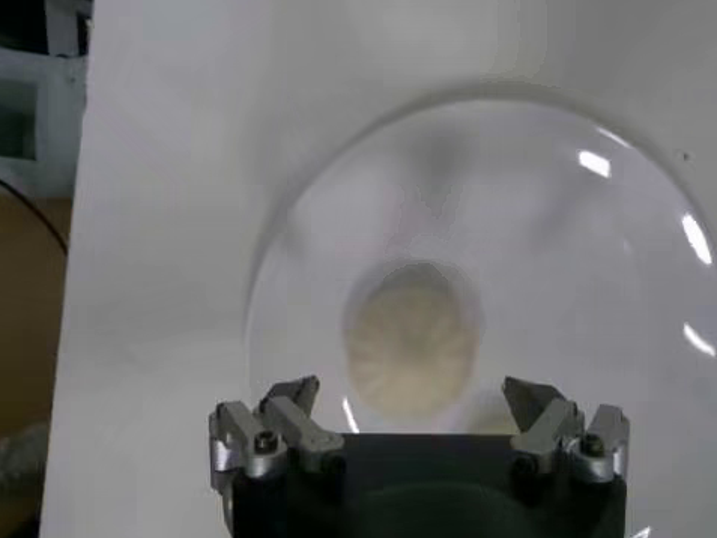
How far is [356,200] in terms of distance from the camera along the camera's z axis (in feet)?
0.988

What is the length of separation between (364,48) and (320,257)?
0.438 feet

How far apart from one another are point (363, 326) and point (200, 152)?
14.7cm

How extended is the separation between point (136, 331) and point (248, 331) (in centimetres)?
7.1

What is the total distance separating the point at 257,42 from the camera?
0.307 metres

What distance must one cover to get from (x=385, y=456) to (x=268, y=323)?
16.1cm

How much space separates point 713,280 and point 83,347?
405 millimetres

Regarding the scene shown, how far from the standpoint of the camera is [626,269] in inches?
12.27

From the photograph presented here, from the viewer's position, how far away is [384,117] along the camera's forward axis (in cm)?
31.0

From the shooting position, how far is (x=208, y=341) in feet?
1.025

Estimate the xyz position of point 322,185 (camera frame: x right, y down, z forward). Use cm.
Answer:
(-2.1, -5.0, 29.7)

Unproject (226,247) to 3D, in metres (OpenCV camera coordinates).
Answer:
(-0.081, -0.013, 0.311)

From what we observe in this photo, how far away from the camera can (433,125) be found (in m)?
0.295

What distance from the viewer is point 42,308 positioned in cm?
80.3

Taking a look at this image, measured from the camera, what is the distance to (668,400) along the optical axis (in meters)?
0.321

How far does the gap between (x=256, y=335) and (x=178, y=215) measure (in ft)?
0.291

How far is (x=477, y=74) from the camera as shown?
0.310 metres

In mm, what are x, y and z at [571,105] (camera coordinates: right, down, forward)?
(139, -106, 311)
